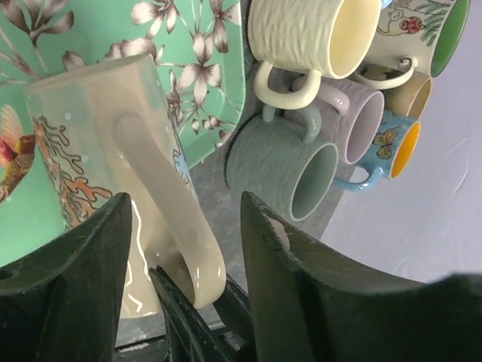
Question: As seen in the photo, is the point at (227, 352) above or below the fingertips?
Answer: below

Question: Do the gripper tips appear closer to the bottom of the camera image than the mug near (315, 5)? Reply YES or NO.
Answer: YES

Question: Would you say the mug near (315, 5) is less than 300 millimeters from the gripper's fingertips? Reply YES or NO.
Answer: YES

